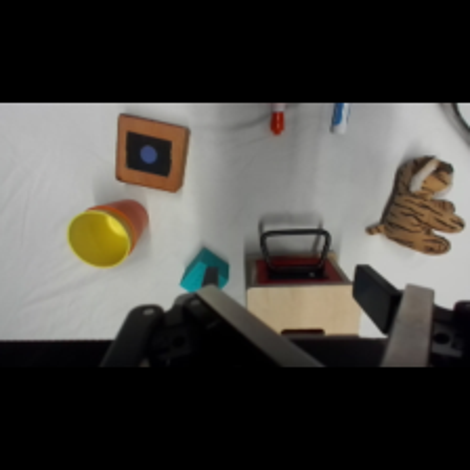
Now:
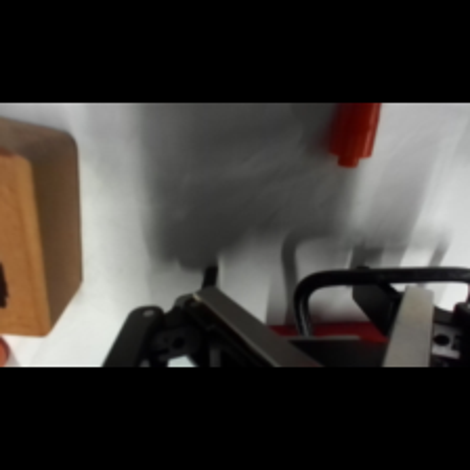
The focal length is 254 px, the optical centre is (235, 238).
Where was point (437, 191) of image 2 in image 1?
[313, 145]
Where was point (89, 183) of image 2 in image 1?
[192, 144]
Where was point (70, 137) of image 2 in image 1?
[189, 129]
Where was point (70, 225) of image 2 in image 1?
[185, 157]
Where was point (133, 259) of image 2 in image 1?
[203, 174]
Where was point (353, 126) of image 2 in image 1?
[274, 121]
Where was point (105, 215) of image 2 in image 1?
[195, 156]
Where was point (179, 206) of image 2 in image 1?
[220, 152]
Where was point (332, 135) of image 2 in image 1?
[270, 125]
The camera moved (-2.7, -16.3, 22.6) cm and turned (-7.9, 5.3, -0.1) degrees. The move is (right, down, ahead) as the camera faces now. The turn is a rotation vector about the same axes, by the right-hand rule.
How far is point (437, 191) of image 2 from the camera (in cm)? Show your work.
Match in image 1: (313, 145)
Lens distortion: small
With the camera's turn undone = (313, 145) rotated by (7.9, -5.3, 0.1) degrees = (292, 106)
Disparity in x = 292 - 437 = -145 px
Pixels from centre = 292 - 235 = 57 px
Depth = (focal length × move right - pixels from centre × move ahead) / disparity = (254 × (-2.7) - 57 × 22.6) / (-145) = (-685.8 - 1288.2) / (-145) = -1974 / (-145) = 13.6 cm
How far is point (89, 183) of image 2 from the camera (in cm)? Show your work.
Match in image 1: (192, 144)
Lens distortion: small
With the camera's turn undone = (192, 144) rotated by (7.9, -5.3, 0.1) degrees = (164, 99)
Disparity in y = 99 - 183 = -84 px
Pixels from centre = 99 - 238 = -139 px
Depth = (focal length × move down - pixels from centre × move ahead) / disparity = (254 × (-16.3) - (-139) × 22.6) / (-84) = (-4140.2 - (-3141.4)) / (-84) = -998.8 / (-84) = 11.9 cm
